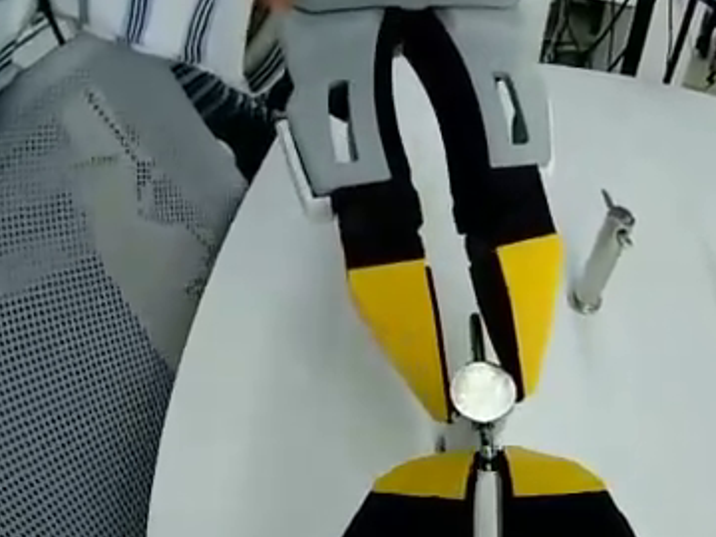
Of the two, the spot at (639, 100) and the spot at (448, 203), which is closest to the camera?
The spot at (448, 203).

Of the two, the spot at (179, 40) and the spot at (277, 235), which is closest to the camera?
The spot at (179, 40).

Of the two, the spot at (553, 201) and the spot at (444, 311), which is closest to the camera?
The spot at (444, 311).

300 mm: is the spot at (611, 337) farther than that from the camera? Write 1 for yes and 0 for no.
0

